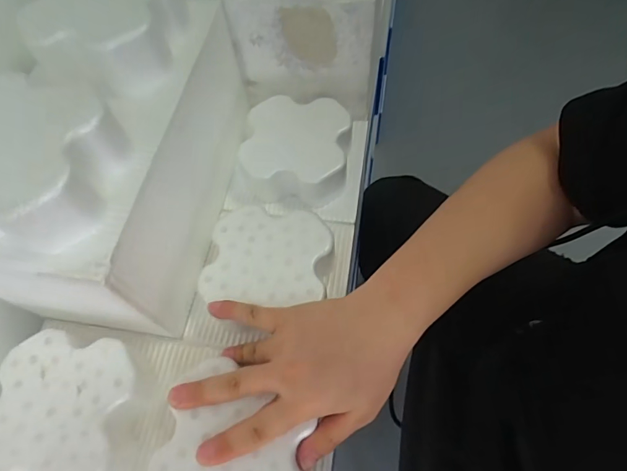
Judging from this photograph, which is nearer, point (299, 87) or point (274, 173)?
point (274, 173)

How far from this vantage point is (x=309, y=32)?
43.0cm

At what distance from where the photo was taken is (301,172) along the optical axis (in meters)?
0.428

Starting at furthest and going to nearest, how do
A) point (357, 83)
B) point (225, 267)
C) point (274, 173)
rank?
1. point (357, 83)
2. point (274, 173)
3. point (225, 267)

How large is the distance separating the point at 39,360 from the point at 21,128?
190 mm

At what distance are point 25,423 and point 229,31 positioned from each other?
396 millimetres

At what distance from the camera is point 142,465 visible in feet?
1.158

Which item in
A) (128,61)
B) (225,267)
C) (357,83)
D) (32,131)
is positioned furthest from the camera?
(357,83)

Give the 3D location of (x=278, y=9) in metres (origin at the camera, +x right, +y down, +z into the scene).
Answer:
(-0.035, -0.227, 0.414)

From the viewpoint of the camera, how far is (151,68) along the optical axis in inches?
13.43

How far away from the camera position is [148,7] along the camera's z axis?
329mm

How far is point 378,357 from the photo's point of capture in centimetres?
31.5

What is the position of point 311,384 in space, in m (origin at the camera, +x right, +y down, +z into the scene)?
(-0.002, 0.109, 0.302)

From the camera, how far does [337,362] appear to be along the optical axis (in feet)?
1.011

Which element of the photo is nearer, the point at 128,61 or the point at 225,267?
the point at 128,61

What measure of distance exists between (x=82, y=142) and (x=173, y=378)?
0.732ft

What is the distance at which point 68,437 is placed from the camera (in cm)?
31.6

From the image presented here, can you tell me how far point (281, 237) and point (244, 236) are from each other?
37 mm

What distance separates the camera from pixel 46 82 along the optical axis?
34.0cm

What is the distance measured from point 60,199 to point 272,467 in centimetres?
23.4

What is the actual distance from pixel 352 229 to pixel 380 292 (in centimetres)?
13.1

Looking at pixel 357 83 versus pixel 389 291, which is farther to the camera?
pixel 357 83

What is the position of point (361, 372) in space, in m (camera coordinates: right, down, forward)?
(0.036, 0.103, 0.309)
